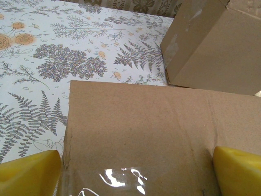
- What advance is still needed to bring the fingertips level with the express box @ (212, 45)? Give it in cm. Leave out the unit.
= 19.7
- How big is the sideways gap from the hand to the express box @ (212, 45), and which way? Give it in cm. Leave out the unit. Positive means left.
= -12.7
